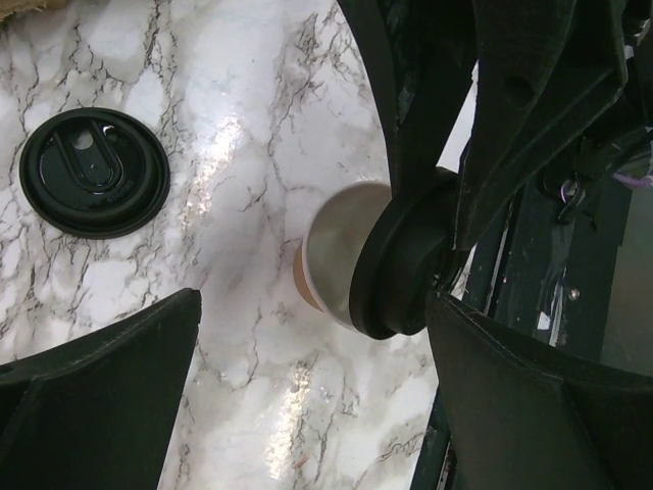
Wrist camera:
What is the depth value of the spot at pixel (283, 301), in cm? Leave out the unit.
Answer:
29.8
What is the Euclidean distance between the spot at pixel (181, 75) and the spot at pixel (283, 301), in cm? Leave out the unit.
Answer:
18.7
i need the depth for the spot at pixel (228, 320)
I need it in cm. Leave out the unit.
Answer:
28.4
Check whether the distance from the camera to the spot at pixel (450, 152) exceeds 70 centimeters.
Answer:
no
